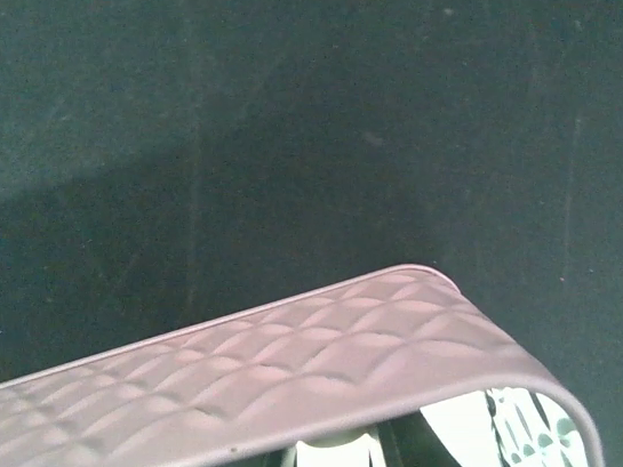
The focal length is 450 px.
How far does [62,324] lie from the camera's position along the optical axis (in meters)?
0.10

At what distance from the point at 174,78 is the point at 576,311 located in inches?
4.12

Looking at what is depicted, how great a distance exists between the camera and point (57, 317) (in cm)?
10.1

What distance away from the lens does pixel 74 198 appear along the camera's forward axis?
96 millimetres

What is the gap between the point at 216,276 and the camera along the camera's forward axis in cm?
10.0

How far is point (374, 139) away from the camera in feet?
0.32

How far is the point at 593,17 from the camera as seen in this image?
0.305 feet

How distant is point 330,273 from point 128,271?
4.5cm

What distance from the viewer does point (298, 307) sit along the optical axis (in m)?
0.10

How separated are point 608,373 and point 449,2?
0.309ft

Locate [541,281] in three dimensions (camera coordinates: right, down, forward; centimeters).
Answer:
(5.3, 1.1, 10.2)

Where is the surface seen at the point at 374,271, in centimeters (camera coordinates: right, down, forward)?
(1.4, 0.9, 10.1)

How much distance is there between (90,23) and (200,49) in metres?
0.02

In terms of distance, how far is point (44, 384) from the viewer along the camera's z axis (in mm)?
95

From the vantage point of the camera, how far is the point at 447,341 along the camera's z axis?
0.06 m

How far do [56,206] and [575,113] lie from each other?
0.375ft

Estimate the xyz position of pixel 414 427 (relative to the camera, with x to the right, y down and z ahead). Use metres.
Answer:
(0.015, 0.029, 0.065)

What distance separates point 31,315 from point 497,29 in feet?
0.39
